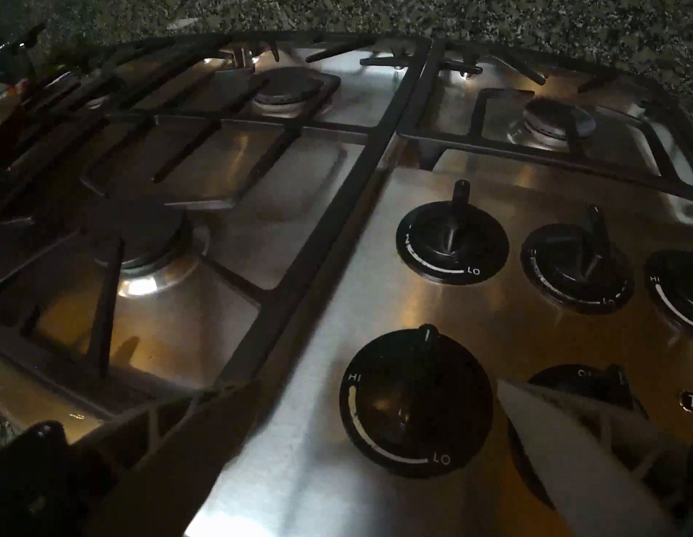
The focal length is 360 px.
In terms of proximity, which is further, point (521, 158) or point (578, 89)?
point (578, 89)

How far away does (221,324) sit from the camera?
0.704ft

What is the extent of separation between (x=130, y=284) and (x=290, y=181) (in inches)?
5.51

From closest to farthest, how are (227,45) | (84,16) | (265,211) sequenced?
(265,211) < (227,45) < (84,16)

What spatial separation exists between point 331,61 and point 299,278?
0.32 meters

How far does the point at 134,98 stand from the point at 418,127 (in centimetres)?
30.8

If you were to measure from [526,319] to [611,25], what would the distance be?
0.44 metres

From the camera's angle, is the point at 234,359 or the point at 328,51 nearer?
the point at 234,359

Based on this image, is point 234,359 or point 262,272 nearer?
point 234,359

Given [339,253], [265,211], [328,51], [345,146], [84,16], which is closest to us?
[339,253]

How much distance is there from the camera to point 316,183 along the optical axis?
28.4cm

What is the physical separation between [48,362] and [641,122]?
0.45m

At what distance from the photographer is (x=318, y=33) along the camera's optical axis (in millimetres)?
438

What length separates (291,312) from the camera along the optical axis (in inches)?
6.48

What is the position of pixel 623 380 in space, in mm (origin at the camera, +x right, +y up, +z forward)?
(106, -43, 117)

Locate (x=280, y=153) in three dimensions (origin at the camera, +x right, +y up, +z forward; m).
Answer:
(-0.049, 0.084, 0.261)

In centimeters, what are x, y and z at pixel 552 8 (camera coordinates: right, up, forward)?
(24.7, 32.4, 37.4)

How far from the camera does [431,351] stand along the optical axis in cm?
16.3

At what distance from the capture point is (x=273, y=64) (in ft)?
1.45

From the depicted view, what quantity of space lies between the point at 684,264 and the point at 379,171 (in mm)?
210

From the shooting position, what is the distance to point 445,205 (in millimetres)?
225

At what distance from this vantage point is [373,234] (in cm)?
22.4

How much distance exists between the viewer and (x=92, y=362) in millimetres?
154
